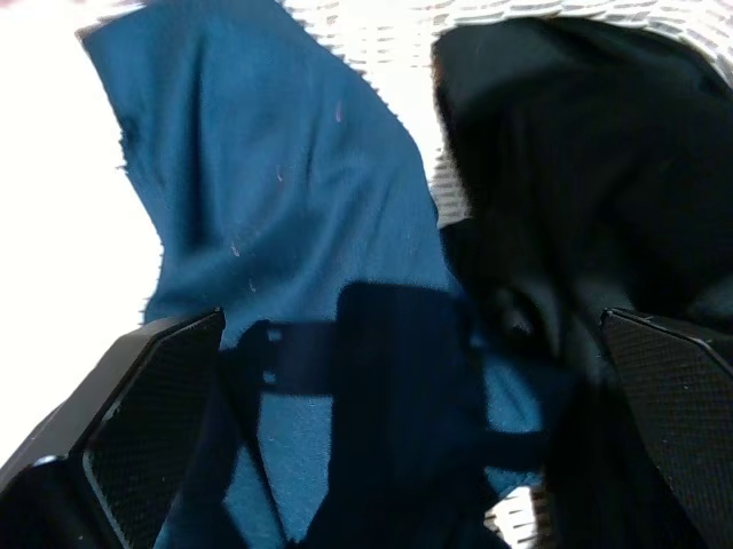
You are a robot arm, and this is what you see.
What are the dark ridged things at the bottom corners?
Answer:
Gripper fingers
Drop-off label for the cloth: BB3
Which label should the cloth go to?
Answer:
The cloth should go to BB3.
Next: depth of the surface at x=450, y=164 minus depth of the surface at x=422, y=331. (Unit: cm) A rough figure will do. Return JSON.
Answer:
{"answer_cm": 5}
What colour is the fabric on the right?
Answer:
Black
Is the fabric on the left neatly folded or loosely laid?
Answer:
Loosely laid
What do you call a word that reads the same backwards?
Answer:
A palindrome
